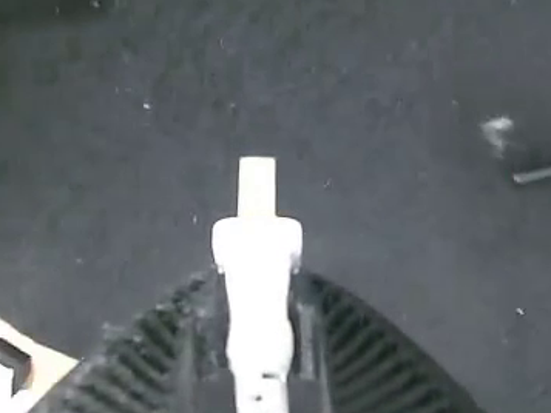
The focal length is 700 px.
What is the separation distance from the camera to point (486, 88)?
0.711 feet

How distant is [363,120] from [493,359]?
0.345 feet

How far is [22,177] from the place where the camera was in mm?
228

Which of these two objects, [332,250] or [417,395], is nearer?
[417,395]

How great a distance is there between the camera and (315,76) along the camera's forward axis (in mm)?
215

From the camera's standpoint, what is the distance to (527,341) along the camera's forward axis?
0.254 meters

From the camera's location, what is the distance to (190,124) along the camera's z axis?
221 mm

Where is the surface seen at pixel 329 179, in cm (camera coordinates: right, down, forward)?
(1.8, -0.9, 22.8)

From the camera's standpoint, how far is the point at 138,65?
0.700ft

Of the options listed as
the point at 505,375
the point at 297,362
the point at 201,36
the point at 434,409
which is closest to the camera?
the point at 434,409

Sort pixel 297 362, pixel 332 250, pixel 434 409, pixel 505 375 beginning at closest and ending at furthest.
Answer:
pixel 434 409, pixel 297 362, pixel 332 250, pixel 505 375

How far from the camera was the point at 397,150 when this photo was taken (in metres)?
0.225

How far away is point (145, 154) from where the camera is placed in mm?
225

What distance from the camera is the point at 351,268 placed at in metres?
0.240

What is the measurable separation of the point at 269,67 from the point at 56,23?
6.4 centimetres

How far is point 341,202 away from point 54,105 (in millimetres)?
96

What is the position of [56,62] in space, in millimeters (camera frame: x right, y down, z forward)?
(-66, -43, 213)

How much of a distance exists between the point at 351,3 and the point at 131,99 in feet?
0.239

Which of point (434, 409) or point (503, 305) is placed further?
point (503, 305)

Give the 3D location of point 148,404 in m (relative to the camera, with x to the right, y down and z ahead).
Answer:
(-0.017, 0.027, 0.097)

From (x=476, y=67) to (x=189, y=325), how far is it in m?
0.140

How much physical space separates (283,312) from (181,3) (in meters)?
0.115

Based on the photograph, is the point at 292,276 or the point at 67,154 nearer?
the point at 292,276
